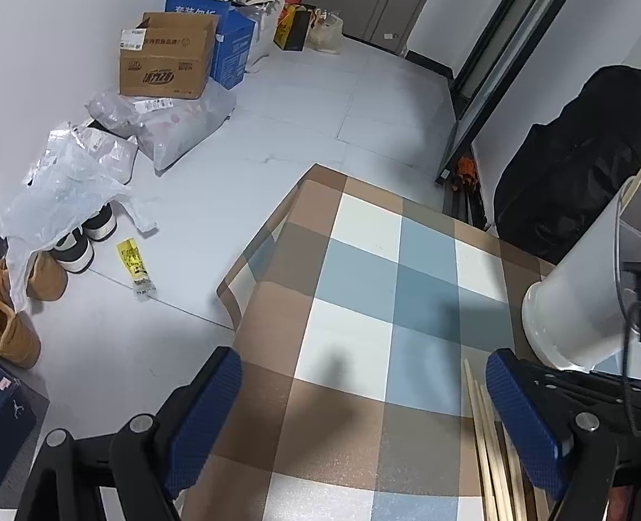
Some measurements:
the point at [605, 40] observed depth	0.498 meters.
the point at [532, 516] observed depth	0.163 meters.
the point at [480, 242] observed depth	0.334 meters.
